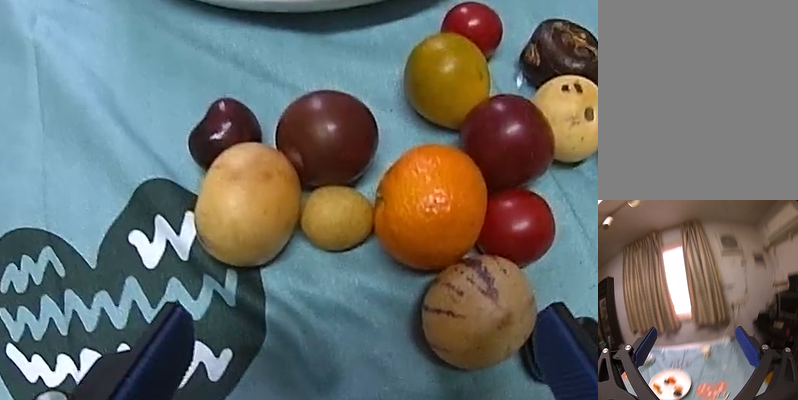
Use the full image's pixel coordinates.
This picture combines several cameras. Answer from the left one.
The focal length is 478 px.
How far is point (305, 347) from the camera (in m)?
0.17
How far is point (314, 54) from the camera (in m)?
0.23
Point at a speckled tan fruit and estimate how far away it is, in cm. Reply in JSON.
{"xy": [479, 313], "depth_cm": 14.8}
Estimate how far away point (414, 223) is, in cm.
16.0
